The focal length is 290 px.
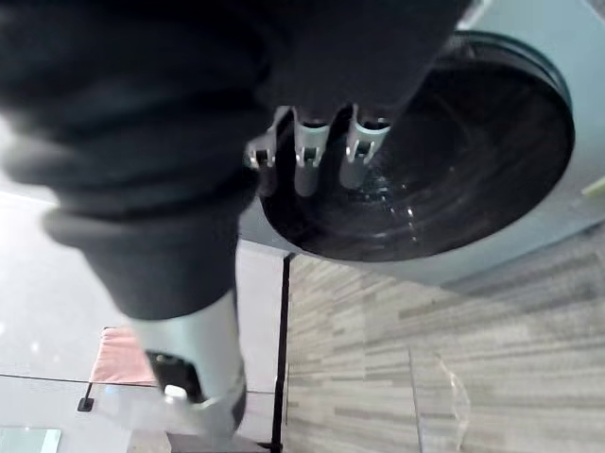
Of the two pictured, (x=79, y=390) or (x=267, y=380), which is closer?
(x=79, y=390)

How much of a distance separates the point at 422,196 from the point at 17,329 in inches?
56.66

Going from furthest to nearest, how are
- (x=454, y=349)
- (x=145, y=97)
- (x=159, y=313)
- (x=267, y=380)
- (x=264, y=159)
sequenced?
(x=267, y=380) > (x=454, y=349) > (x=264, y=159) > (x=159, y=313) > (x=145, y=97)

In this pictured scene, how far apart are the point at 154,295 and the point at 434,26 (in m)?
0.086

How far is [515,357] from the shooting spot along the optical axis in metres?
0.608

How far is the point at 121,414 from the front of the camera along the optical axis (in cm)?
108.1

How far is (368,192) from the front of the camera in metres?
0.416

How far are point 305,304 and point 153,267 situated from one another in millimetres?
1554

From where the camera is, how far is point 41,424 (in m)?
0.975

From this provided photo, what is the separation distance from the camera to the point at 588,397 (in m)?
0.482

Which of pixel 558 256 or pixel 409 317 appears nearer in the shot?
pixel 558 256

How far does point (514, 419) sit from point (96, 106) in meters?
0.831

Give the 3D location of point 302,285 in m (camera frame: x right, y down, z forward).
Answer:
(0.048, 0.284, 1.657)

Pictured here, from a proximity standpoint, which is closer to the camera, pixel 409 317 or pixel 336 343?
pixel 409 317

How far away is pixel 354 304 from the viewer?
1.172 metres

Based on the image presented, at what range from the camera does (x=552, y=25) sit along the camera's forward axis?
24.1 cm

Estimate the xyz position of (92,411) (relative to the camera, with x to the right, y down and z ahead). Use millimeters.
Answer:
(-749, 654, 1048)

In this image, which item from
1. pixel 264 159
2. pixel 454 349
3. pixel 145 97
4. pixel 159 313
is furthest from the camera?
pixel 454 349

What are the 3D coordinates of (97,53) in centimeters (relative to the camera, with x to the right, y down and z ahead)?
(-2.8, -2.6, 4.0)

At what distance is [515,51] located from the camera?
0.826 feet

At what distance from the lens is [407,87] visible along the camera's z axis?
0.080 metres

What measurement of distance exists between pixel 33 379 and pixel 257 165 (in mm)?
1394

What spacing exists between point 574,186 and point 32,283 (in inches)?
64.22
